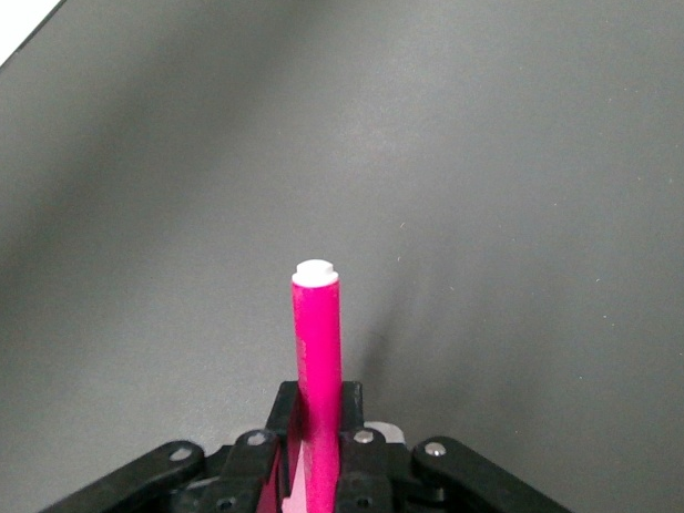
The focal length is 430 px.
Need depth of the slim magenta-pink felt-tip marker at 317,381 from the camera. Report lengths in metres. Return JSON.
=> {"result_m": 0.142}
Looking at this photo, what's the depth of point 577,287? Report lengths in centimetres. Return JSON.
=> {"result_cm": 30.4}
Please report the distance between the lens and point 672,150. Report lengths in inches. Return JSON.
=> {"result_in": 12.7}
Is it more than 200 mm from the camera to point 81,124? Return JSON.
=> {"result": true}
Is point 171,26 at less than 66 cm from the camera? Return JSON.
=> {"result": true}
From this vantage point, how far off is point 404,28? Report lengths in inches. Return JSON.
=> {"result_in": 12.1}
